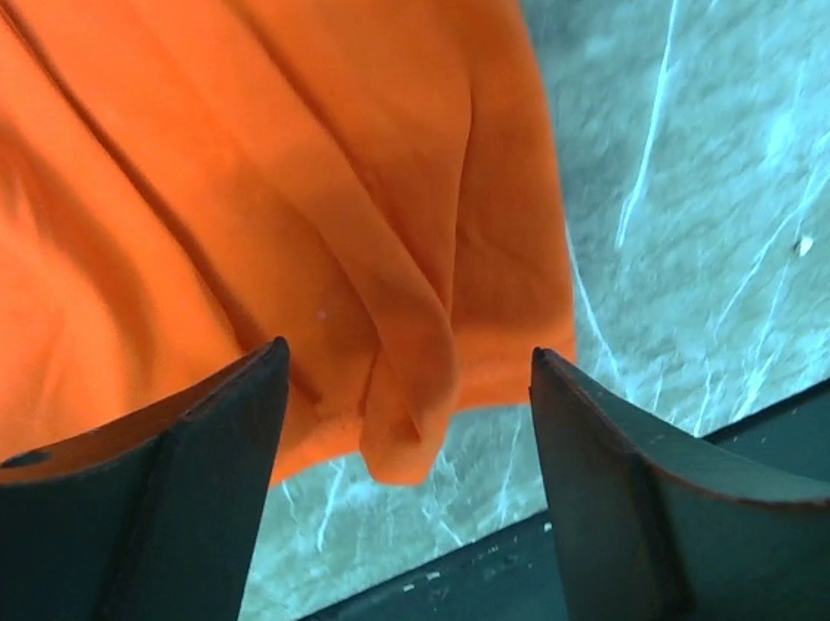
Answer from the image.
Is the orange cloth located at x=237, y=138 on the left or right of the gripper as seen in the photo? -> left
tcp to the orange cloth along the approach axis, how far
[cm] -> 4.2
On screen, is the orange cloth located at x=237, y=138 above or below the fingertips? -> above
